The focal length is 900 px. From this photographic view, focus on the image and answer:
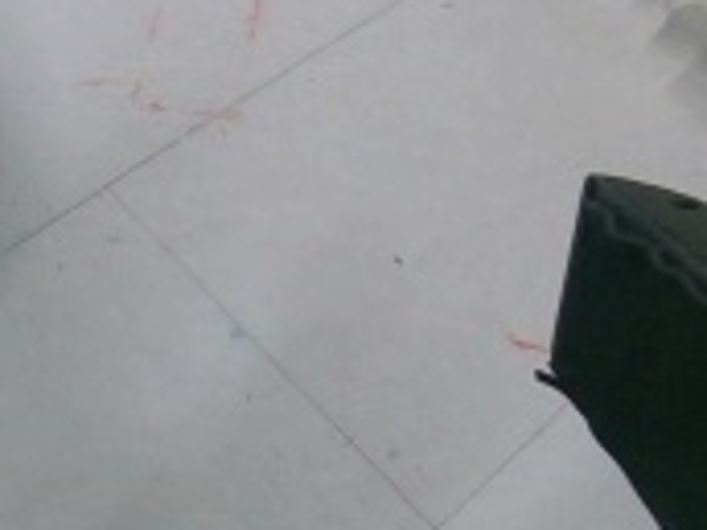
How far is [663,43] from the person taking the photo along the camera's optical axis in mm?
224

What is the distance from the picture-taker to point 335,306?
0.574ft

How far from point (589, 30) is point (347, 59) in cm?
5.8

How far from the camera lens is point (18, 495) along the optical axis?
145 millimetres

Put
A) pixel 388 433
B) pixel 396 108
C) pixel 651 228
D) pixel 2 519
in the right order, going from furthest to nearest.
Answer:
pixel 396 108
pixel 388 433
pixel 2 519
pixel 651 228

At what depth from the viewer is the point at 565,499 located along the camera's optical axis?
162mm

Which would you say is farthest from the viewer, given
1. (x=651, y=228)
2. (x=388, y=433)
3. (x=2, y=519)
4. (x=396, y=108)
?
(x=396, y=108)

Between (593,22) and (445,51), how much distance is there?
37 millimetres

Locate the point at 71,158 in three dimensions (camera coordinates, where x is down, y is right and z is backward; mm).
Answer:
(-23, -60, -183)

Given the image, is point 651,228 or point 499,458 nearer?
point 651,228

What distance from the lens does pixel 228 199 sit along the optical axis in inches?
7.25

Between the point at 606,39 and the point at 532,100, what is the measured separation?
28 millimetres

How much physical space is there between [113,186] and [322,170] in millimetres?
44

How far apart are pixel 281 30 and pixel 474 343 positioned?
0.287 ft

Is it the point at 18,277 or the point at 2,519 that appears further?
the point at 18,277

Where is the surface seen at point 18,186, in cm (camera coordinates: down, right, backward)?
(-1.6, -6.9, -17.7)

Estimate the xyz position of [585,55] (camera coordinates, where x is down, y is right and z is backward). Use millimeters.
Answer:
(-48, 52, -219)

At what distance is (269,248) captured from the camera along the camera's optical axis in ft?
0.588

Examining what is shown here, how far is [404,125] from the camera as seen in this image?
201mm

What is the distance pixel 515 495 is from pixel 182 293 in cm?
7.1

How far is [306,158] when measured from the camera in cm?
19.3

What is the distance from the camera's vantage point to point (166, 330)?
0.545 feet

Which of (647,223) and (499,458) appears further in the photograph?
(499,458)
